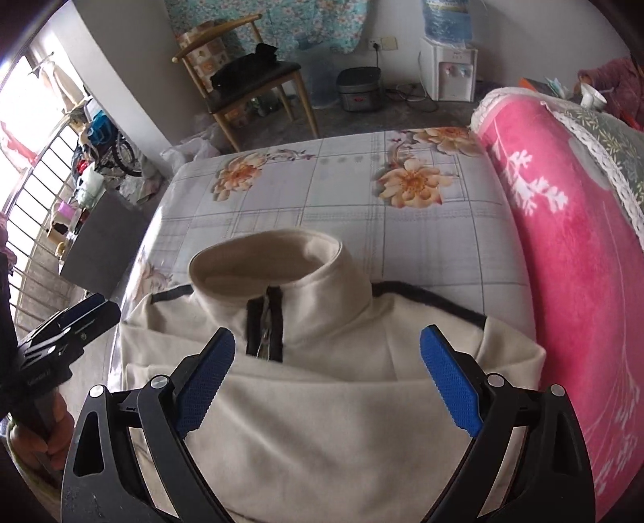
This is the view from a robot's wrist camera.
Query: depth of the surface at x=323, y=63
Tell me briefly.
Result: 1054 mm, roughly.
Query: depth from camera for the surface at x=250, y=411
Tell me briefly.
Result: 188 mm.
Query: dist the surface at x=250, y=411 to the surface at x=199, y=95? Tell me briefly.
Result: I'd say 1730 mm.
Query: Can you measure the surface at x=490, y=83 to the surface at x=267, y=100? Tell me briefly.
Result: I get 1452 mm.
